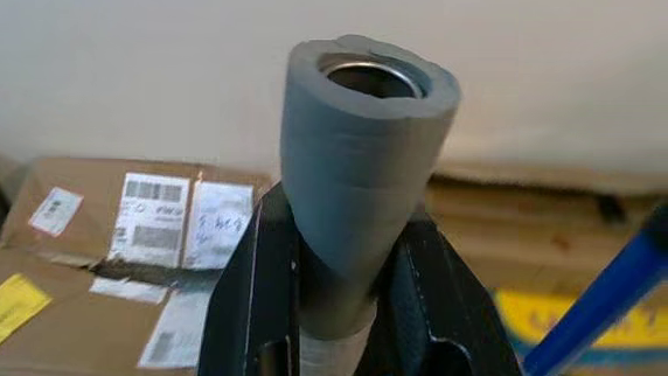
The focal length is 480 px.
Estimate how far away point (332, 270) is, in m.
0.079
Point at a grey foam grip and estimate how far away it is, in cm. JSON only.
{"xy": [370, 108], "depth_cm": 6.0}
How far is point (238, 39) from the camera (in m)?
0.528
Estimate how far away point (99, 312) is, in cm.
58.3
